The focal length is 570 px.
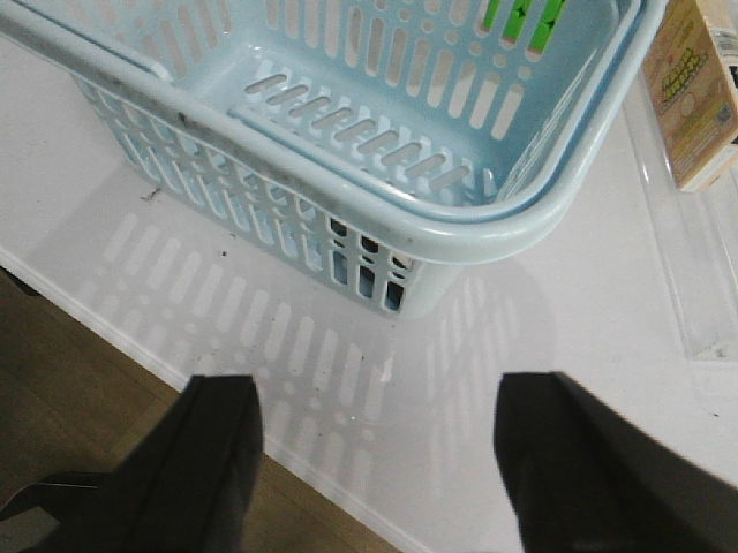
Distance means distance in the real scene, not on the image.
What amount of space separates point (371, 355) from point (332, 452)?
68mm

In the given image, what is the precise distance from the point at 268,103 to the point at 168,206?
0.12 meters

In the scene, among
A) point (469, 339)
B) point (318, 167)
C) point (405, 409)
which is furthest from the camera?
point (469, 339)

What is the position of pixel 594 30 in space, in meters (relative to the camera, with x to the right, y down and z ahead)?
(0.129, -0.132, 0.324)

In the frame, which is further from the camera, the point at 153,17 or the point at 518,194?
the point at 153,17

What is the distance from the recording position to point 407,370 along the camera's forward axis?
15.19 inches

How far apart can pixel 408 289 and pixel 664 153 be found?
293 mm

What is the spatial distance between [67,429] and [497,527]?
100.9 centimetres

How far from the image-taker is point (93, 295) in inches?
15.48

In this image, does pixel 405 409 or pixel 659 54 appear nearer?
pixel 405 409

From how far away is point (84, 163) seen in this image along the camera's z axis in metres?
0.44

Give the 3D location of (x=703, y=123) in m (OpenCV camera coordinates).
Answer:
(0.254, -0.105, 0.431)

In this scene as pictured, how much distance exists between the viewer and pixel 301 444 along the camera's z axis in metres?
0.36

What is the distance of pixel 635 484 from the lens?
76mm

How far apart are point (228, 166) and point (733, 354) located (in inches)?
14.55

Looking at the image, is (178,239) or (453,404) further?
(178,239)

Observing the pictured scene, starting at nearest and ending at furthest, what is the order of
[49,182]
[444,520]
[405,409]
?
[444,520] → [405,409] → [49,182]

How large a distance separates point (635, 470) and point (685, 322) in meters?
0.39

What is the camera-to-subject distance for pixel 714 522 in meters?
0.07

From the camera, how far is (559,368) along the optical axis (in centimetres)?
39.5

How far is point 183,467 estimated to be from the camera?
0.09m

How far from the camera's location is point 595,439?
0.288ft

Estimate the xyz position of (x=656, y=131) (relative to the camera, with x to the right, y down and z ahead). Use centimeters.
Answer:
(25.0, -11.3, 49.1)
